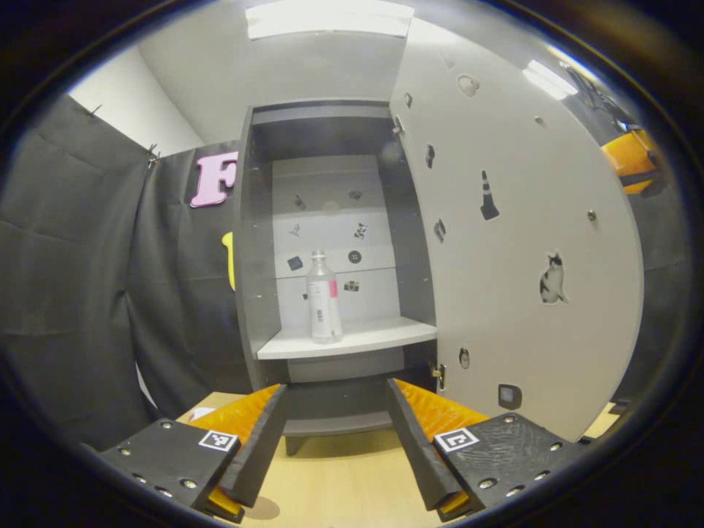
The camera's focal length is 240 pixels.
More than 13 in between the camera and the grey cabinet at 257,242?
Yep.

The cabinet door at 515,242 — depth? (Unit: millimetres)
221 mm.

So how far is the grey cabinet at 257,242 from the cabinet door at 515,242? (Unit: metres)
0.52 m.

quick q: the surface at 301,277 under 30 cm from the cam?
Nope.

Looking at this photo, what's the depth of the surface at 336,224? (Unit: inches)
30 in.

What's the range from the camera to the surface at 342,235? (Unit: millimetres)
758 mm.

